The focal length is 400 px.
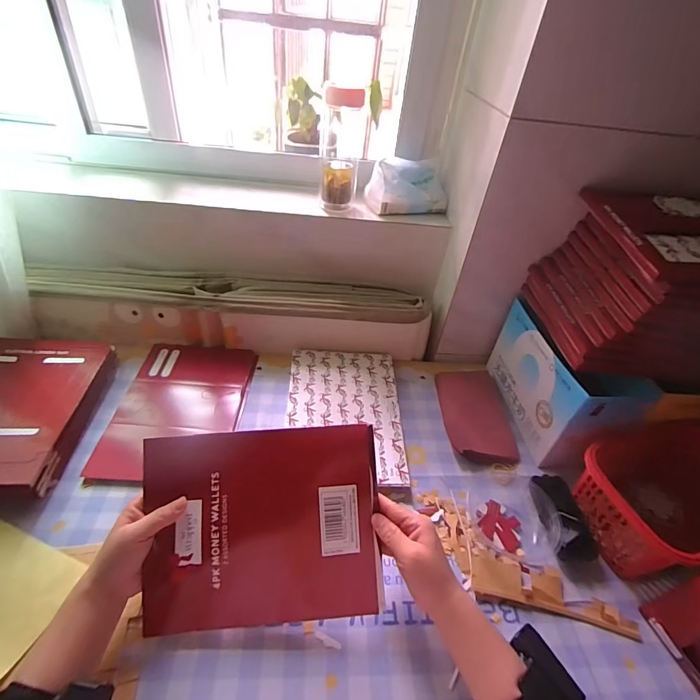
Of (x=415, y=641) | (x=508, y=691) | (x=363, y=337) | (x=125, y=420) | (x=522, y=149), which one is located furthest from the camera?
(x=363, y=337)

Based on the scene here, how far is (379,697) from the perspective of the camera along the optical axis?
0.389m

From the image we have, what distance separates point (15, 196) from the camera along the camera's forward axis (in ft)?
1.808

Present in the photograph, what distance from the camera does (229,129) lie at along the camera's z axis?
0.949 metres

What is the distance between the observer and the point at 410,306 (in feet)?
2.278

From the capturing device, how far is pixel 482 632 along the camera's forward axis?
0.364 m

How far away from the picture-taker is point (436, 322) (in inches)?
29.56

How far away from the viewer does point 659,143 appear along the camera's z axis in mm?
555

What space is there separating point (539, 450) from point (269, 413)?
1.370ft

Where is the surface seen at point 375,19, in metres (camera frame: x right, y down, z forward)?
(0.056, -0.708, 0.852)

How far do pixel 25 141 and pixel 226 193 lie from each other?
0.958ft

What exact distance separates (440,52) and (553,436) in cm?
62.7

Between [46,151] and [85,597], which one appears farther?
[46,151]

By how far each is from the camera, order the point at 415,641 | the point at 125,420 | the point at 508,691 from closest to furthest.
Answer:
the point at 508,691, the point at 415,641, the point at 125,420

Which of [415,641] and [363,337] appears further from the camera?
[363,337]

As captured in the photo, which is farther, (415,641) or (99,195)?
(99,195)

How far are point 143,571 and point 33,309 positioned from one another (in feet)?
1.625

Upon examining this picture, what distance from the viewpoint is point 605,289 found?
1.714 feet

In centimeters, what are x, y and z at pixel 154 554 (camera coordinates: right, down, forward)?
(-19.6, 20.6, 40.0)

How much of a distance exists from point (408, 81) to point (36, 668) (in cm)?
87.0

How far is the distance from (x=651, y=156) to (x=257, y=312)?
63.0 centimetres

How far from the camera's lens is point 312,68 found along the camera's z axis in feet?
2.998

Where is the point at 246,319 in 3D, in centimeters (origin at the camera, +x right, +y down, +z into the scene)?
(-17.4, -5.2, 67.3)
